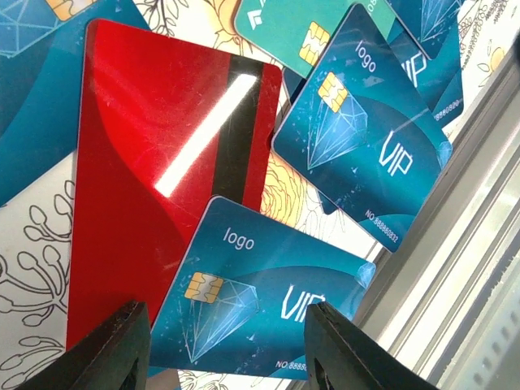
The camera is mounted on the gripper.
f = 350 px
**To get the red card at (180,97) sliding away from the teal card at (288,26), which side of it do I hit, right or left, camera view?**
Right

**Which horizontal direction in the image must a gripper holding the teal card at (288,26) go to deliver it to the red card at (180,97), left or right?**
Left

